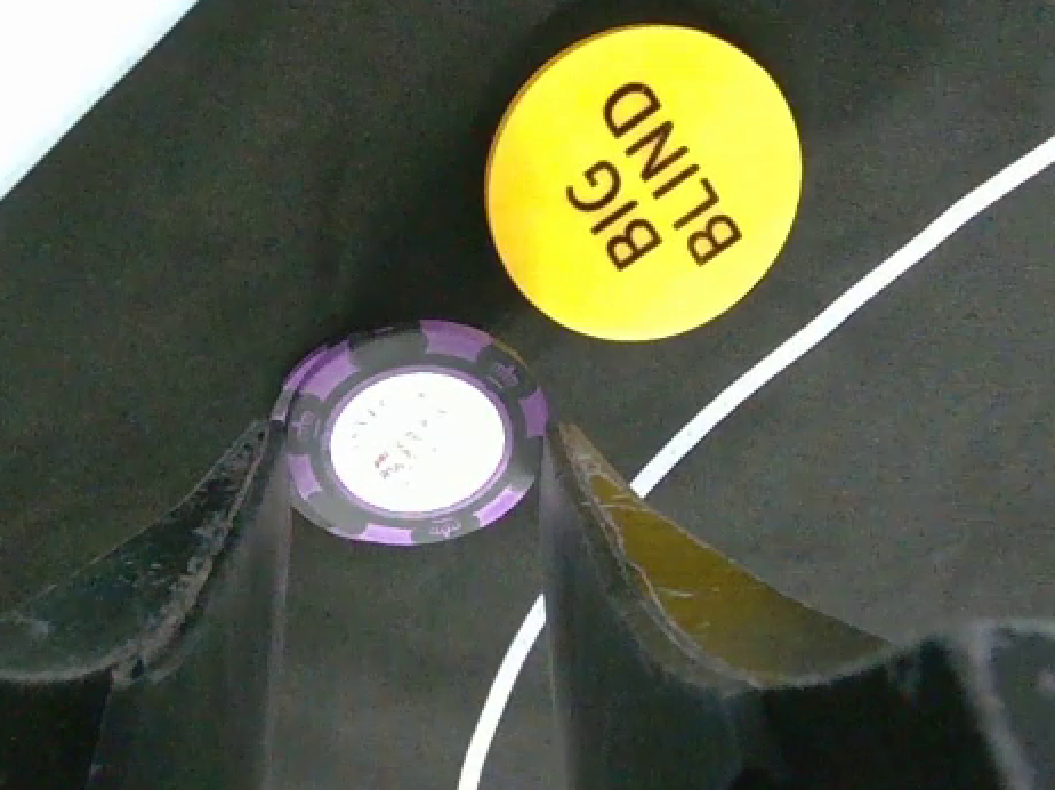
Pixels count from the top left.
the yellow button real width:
50mm.
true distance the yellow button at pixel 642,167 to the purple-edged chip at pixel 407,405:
52mm.
